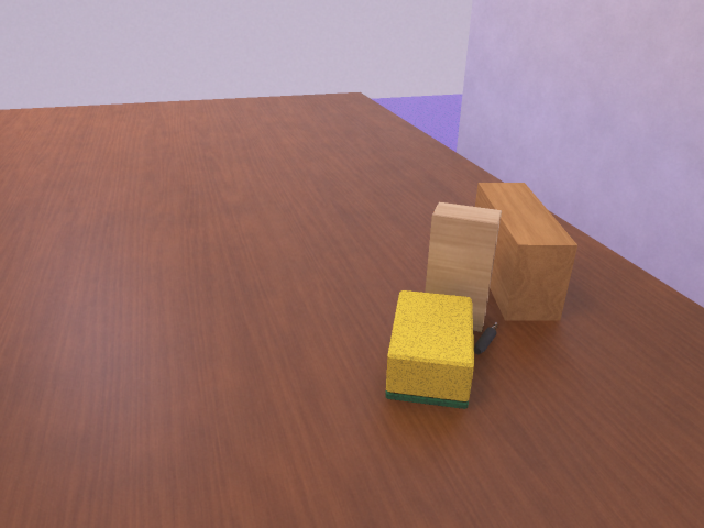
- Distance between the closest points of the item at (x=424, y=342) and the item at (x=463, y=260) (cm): 1 cm
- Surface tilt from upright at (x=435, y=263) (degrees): 0 deg
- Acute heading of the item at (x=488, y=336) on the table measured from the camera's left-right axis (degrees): 58 deg
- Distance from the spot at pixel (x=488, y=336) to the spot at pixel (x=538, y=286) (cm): 7 cm
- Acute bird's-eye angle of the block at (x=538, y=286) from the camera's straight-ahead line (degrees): 2 deg
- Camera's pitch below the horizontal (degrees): 28 deg
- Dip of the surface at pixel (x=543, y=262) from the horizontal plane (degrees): 90 deg
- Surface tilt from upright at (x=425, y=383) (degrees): 0 deg
